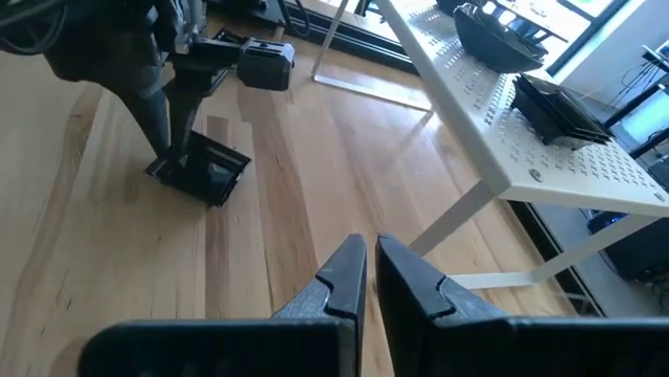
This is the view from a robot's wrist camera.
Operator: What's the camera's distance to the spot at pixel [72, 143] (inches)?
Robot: 10.0
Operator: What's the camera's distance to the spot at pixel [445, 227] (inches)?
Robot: 8.8
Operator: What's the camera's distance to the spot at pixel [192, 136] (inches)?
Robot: 11.1
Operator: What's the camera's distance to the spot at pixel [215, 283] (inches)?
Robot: 9.3
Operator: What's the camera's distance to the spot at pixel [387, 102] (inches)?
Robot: 20.5
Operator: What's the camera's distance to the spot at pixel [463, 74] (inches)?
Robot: 10.3
